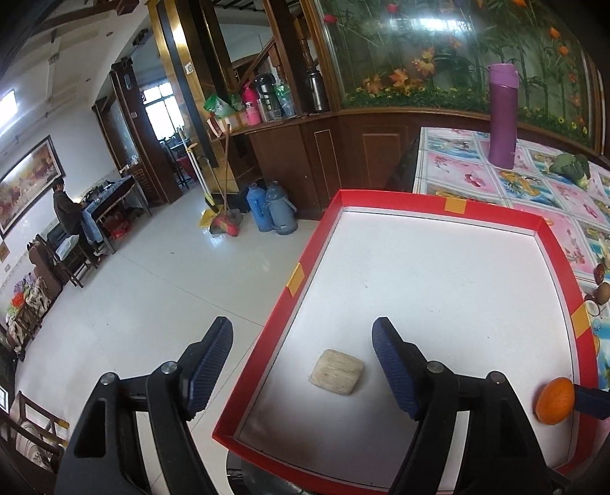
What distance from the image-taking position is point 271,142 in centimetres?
139.7

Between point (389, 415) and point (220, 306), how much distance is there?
1.333 metres

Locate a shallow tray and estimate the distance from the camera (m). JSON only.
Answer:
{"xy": [438, 201], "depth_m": 0.211}

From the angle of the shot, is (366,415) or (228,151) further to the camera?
(228,151)

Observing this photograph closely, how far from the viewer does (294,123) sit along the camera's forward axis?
4.023 ft

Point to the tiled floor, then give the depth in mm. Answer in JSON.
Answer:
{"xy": [160, 289], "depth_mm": 1576}

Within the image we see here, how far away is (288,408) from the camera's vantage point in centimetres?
12.4

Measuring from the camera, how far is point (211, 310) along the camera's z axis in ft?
4.292

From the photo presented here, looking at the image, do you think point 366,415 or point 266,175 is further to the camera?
point 266,175

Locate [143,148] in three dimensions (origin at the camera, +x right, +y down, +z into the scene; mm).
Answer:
(-2243, -1549, 2492)

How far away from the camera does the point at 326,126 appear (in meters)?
1.261

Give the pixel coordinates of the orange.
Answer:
(555, 399)

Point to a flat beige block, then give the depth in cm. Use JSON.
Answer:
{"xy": [336, 372], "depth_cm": 11.9}

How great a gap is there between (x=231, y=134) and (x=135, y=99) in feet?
7.546

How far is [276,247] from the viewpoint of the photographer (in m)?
1.594

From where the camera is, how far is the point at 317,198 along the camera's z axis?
1.546 metres

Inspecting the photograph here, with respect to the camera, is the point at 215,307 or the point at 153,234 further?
the point at 153,234

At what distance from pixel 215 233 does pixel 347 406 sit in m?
2.030

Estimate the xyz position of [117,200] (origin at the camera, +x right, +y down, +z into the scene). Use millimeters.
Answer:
(-2524, -784, 2400)

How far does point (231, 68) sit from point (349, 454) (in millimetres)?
2321

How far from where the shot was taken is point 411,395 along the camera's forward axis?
0.064 m
